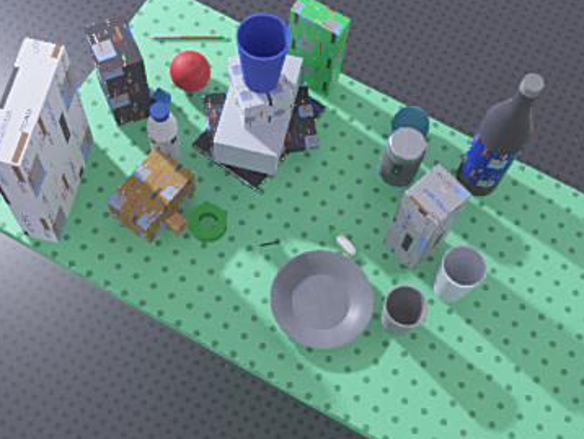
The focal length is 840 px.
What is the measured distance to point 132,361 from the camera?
2059mm

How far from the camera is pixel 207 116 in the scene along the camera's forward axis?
1484 millimetres

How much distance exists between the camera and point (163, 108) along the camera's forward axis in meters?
1.349

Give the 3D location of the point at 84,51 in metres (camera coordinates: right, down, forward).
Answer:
(-0.592, -0.477, 2.414)

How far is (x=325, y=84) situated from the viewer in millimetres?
1518

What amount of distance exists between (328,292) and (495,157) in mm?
345

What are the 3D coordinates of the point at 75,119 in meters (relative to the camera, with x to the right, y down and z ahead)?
(-0.346, -0.159, 1.353)

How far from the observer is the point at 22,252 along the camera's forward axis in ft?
7.075

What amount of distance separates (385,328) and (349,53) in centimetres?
128.8

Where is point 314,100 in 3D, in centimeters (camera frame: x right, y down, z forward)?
(3.9, -21.3, 152.7)

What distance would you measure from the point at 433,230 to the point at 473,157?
0.202 metres

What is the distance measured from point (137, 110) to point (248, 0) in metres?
1.152

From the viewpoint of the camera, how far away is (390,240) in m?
1.403

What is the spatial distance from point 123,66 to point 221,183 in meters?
0.260

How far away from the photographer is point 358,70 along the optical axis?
8.021 ft

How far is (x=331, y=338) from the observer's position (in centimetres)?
134.9

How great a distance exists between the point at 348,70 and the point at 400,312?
1206 mm

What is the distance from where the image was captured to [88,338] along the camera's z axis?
2.075m
